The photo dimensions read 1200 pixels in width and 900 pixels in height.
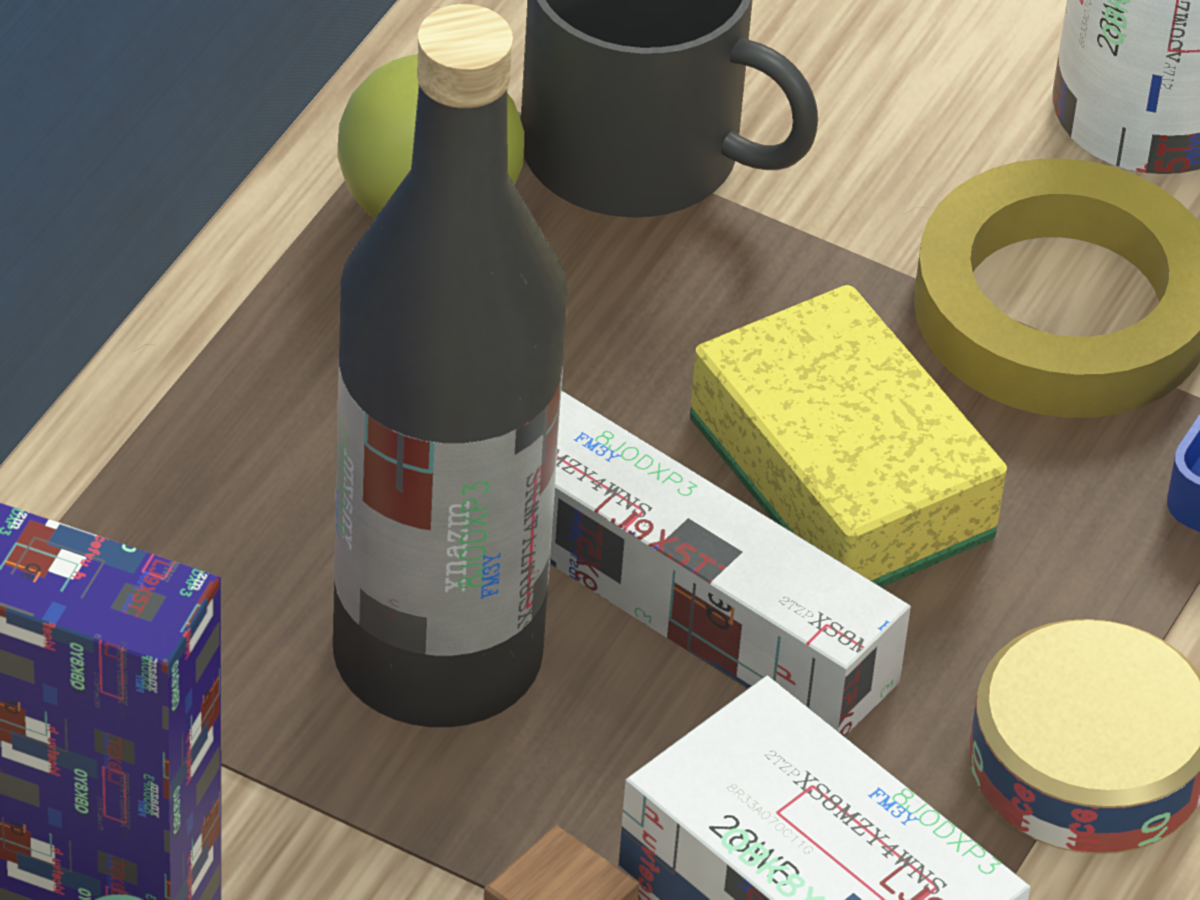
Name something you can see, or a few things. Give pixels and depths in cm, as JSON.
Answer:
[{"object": "sponge", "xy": [847, 438], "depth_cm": 196.0}]

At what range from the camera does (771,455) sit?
1963mm

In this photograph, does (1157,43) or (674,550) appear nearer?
(674,550)

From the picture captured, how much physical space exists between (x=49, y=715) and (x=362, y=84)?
1.298ft

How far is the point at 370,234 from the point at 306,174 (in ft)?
1.046

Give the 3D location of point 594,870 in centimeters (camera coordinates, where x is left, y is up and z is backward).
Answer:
(0.2, -14.3, -182.3)

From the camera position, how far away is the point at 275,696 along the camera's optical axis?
75.43 inches

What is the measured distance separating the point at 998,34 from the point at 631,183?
0.621 ft

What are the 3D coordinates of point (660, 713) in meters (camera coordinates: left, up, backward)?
(-0.022, -0.094, -1.920)

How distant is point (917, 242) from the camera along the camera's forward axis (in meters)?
2.088

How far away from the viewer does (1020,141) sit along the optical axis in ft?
6.985

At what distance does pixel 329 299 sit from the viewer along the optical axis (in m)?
2.049

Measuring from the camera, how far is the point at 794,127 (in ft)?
6.738

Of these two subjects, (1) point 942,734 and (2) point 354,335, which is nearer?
(2) point 354,335

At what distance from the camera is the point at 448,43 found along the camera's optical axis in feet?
5.612

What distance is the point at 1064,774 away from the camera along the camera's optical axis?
1.865 meters

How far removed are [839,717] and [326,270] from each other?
29.5 cm

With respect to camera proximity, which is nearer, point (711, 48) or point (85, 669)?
point (85, 669)
